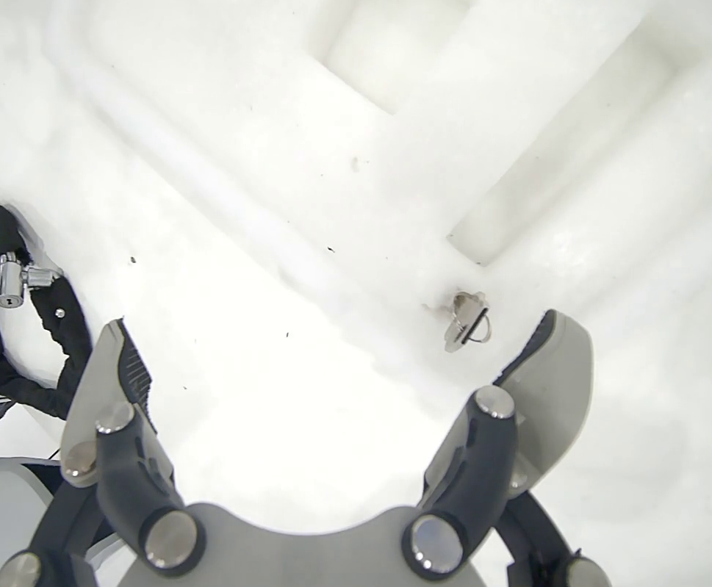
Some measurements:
Which lies at a shorter distance from the camera: the surface at x=641, y=135 or the surface at x=473, y=456? Answer in a sentence. -> Out of the surface at x=641, y=135 and the surface at x=473, y=456, closest to the camera is the surface at x=473, y=456.
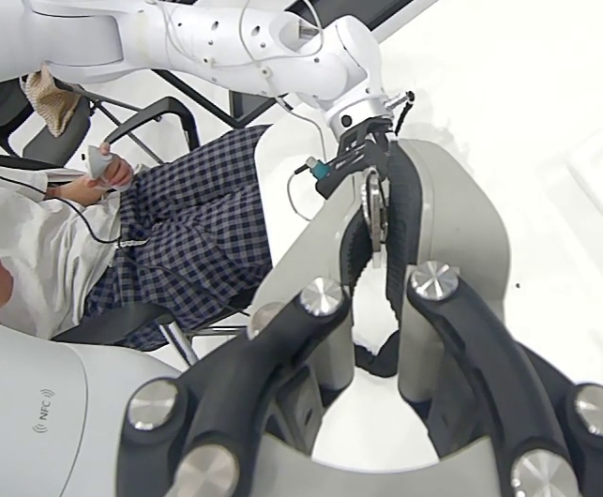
Which lies at a shorter distance from the camera: the surface at x=373, y=1 or the surface at x=539, y=173? Answer in a sentence. -> Out of the surface at x=373, y=1 and the surface at x=539, y=173, closest to the camera is the surface at x=539, y=173.
